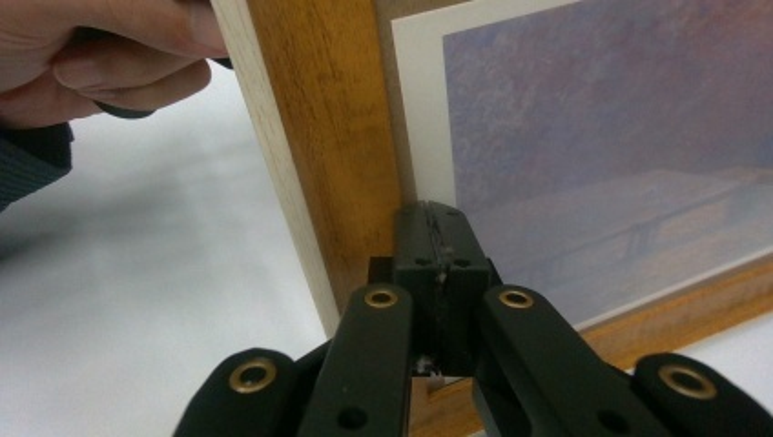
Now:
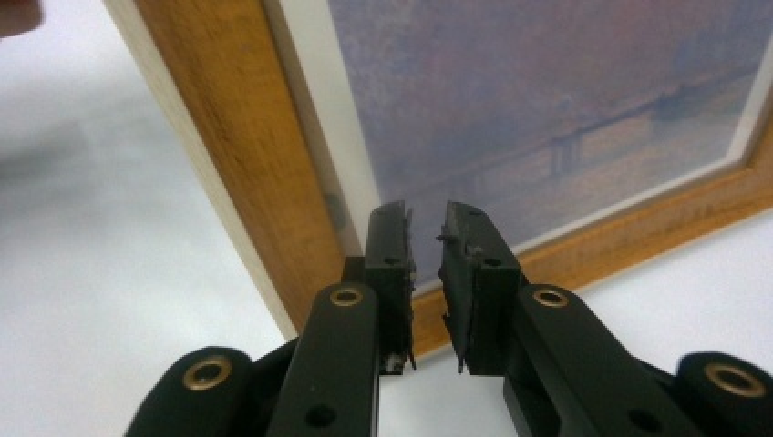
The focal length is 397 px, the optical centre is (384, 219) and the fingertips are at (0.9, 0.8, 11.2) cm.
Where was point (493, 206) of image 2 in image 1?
[565, 288]
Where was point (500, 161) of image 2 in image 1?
[580, 246]
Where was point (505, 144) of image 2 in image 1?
[588, 231]
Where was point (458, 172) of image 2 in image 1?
[539, 257]
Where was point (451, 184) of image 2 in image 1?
[530, 269]
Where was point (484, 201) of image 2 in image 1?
[558, 283]
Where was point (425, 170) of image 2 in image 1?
[510, 256]
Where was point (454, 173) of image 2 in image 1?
[536, 259]
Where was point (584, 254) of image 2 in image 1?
[646, 330]
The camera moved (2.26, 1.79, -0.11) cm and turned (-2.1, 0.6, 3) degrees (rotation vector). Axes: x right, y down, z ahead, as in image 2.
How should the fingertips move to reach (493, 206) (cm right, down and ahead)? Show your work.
Same point in image 1: (565, 288)
Lens distortion: small
Without the rotation = (565, 288) rotated by (2.1, -0.6, -3) degrees = (562, 263)
Disparity in x = 562 - 493 = 69 px
Pixels from centre = 562 - 384 = 178 px
Depth = (focal length * move right - pixels from centre * move ahead) / disparity = (397 * 2.26 - 178 * (-0.11)) / 69 = (897.22 - (-19.58)) / 69 = 916.8 / 69 = 13.3 cm
Right of the camera = (x - centre x) * depth / focal length = (493 - 384) * 13.3 / 397 = 3.7 cm
Down from the camera = (y - centre y) * depth / focal length = (206 - 219) * 13.3 / 397 = -0.4 cm
From the fingertips = (right, down, depth) - fingertips = (3.7, -0.4, 13.3) - (0.9, 0.8, 11.2) = (2.8, -1.2, 2.1) cm
Would the fingertips close on that exact spot? no
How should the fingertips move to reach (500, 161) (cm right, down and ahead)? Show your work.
Same point in image 1: (580, 246)
Lens distortion: small
Without the rotation = (580, 246) rotated by (2.1, -0.6, -3) degrees = (575, 221)
Disparity in x = 575 - 500 = 75 px
Pixels from centre = 575 - 384 = 191 px
Depth = (focal length * move right - pixels from centre * move ahead) / disparity = (397 * 2.26 - 191 * (-0.11)) / 75 = (897.22 - (-21.01)) / 75 = 918.23 / 75 = 12.2 cm
Right of the camera = (x - centre x) * depth / focal length = (500 - 384) * 12.2 / 397 = 3.6 cm
Down from the camera = (y - centre y) * depth / focal length = (161 - 219) * 12.2 / 397 = -1.8 cm
From the fingertips = (right, down, depth) - fingertips = (3.6, -1.8, 12.2) - (0.9, 0.8, 11.2) = (2.7, -2.6, 1.0) cm
Would the fingertips close on that exact spot? no
